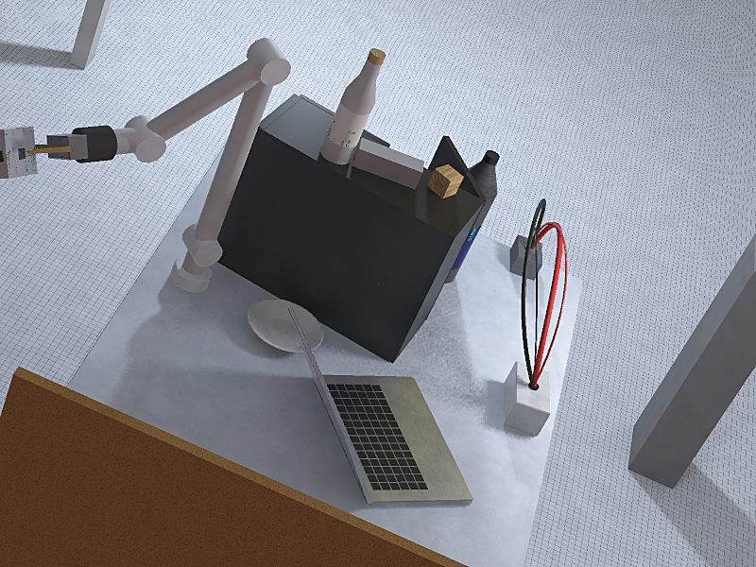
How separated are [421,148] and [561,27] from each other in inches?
55.06

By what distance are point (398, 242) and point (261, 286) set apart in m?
0.327

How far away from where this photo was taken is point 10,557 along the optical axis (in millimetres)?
2429

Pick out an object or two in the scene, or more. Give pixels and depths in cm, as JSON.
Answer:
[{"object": "block", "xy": [388, 163], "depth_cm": 297.9}, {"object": "box", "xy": [17, 152], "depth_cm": 264.9}]

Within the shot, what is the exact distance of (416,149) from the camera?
519.6cm

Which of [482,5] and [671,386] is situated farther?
[482,5]

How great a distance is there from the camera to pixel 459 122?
5.444 m

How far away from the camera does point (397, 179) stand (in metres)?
2.996

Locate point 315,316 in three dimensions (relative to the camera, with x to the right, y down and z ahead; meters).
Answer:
(-0.123, 0.064, 3.121)

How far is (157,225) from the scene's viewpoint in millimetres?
4377

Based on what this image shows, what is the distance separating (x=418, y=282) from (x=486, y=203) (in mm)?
345

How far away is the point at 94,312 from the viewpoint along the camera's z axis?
4.004 m

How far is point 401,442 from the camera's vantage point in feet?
9.559

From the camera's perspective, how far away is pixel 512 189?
5223mm

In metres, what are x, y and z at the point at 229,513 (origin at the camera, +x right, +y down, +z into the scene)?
(-0.213, 0.330, 2.284)

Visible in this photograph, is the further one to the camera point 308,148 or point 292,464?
point 308,148

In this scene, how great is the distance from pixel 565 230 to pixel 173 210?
1364 mm

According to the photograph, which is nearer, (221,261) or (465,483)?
(465,483)
